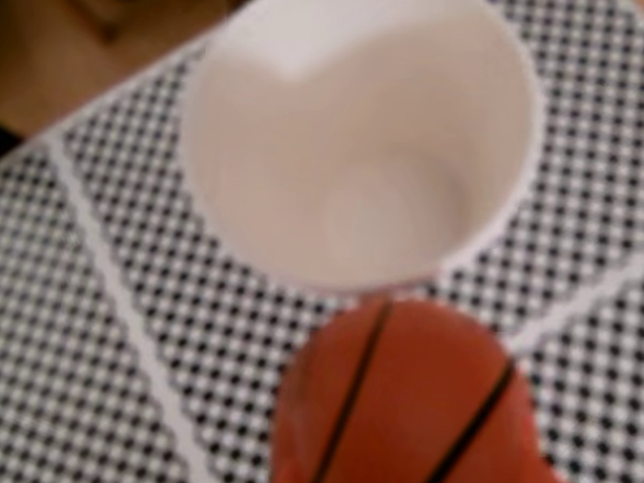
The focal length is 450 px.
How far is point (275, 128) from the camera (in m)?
0.142
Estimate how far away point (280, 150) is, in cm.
14.5
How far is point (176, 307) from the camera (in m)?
0.210
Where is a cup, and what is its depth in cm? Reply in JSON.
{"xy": [359, 130], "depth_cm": 15.9}
